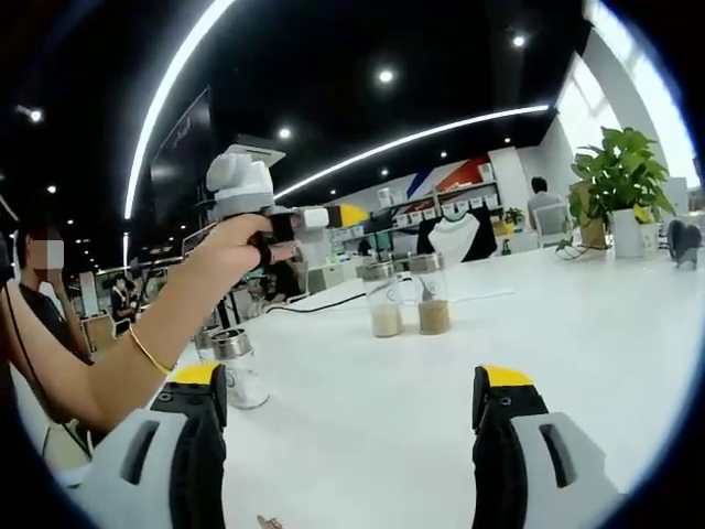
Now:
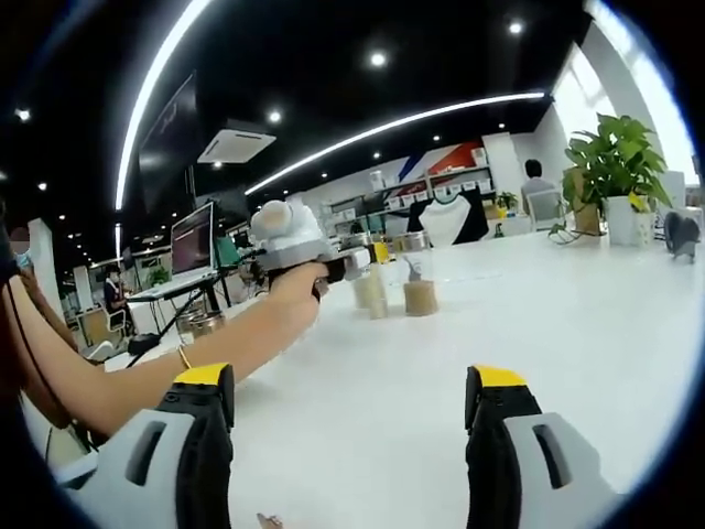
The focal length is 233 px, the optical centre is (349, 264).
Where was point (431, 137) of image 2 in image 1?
[438, 153]
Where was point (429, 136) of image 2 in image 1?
[436, 152]
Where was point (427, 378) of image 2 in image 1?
[442, 393]
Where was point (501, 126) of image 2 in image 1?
[507, 140]
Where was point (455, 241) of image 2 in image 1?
[464, 259]
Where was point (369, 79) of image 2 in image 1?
[378, 98]
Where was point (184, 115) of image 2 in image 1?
[198, 130]
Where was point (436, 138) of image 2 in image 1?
[443, 154]
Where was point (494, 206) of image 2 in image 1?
[501, 222]
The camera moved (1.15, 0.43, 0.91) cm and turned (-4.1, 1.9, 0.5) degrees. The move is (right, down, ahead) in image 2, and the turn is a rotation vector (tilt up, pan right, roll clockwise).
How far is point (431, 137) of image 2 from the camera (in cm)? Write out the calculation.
Same point in image 1: (438, 153)
Lens distortion: too large to triangulate
Estimated depth ≈ 451.8 cm
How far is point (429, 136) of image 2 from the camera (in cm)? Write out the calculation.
Same point in image 1: (436, 152)
Lens distortion: too large to triangulate
Estimated depth ≈ 446.6 cm
